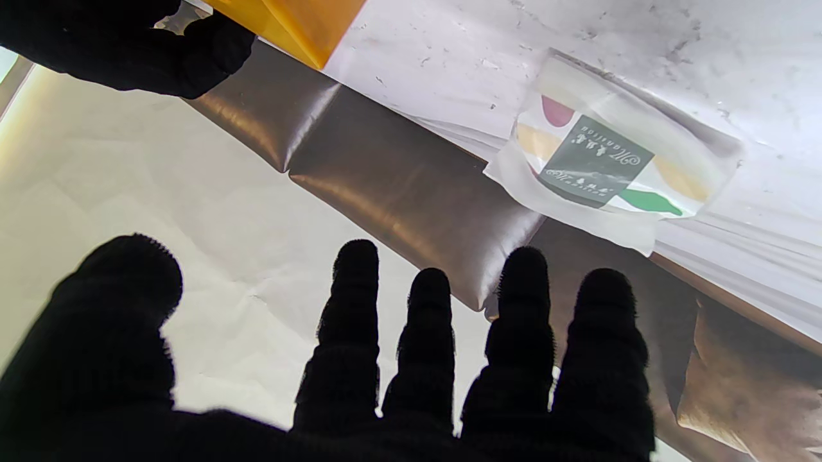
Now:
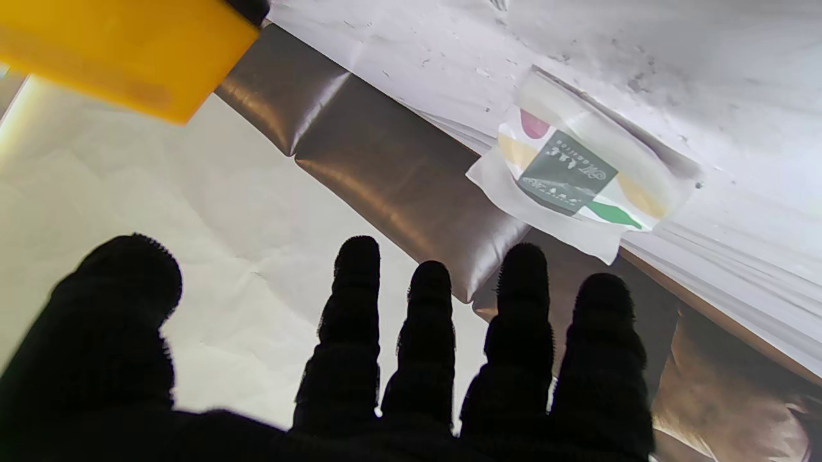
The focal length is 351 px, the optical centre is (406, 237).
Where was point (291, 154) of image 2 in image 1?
[285, 170]
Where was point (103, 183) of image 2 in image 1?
[89, 214]
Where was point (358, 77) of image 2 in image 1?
[349, 88]
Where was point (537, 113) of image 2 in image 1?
[560, 98]
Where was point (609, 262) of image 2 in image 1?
[646, 253]
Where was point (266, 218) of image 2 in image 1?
[263, 238]
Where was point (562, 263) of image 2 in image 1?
[577, 262]
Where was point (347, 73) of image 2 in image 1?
[337, 84]
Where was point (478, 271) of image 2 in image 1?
[487, 277]
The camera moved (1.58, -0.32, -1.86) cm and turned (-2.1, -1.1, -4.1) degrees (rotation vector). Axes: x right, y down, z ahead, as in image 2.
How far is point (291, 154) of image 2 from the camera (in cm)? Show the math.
In image 1: (285, 170)
Lens distortion: small
Corrected for the turn = (285, 170) rotated by (2.1, 1.1, 4.1) degrees = (297, 149)
Shift in x = 297 - 291 = 6 px, too small to triangulate
Depth ~ 60.5 cm
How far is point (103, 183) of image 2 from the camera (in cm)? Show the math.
In image 1: (89, 214)
Lens distortion: small
Corrected for the turn = (89, 214) rotated by (2.1, 1.1, 4.1) degrees = (103, 179)
Shift in y = 179 - 183 = -4 px, too small to triangulate
Depth ~ 68.6 cm
